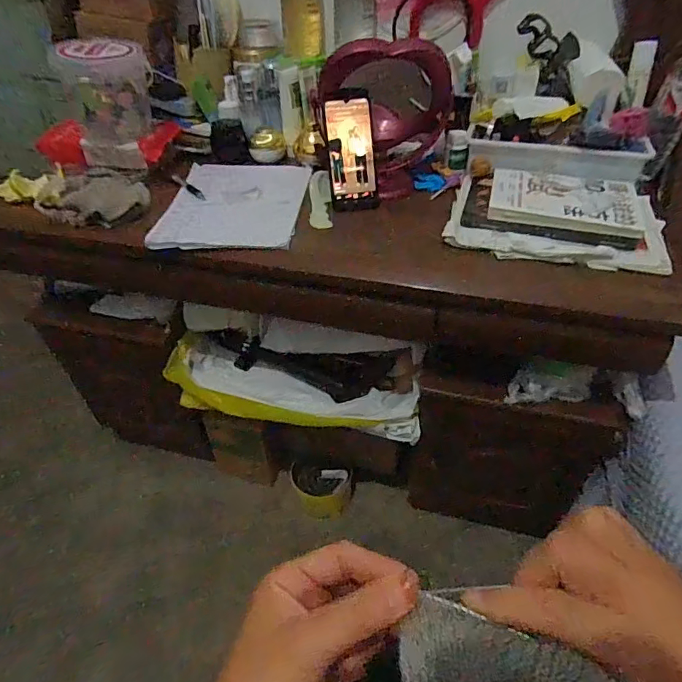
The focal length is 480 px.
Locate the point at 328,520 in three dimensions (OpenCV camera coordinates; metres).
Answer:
(-0.028, 0.407, 1.071)

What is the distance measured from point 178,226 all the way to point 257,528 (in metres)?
0.731

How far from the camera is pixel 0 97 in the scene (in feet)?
4.181

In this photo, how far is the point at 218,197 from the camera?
798 millimetres

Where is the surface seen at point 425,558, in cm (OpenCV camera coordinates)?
(18.4, 47.2, 102.1)

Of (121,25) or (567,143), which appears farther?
(121,25)

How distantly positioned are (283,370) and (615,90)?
2.454 feet

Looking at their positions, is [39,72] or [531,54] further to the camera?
[39,72]

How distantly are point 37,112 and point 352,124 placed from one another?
103.3 cm

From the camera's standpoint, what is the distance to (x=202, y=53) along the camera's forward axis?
37.04 inches

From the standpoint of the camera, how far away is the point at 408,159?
84.4 centimetres

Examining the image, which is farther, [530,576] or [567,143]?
[567,143]

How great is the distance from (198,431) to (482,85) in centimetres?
92.0

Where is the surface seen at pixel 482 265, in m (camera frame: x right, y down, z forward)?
(0.199, -0.106, 0.668)

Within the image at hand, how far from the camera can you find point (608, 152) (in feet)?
2.482

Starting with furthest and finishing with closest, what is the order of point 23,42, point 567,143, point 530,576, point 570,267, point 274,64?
point 23,42 → point 274,64 → point 567,143 → point 570,267 → point 530,576

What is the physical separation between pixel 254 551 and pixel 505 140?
39.40 inches

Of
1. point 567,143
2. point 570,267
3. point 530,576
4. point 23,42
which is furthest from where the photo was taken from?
point 23,42

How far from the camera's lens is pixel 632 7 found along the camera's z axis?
804 millimetres

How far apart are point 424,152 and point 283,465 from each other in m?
0.720

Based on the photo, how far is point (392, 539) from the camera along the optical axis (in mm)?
1048

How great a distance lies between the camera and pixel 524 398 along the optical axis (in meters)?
0.737

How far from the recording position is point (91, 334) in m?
1.039
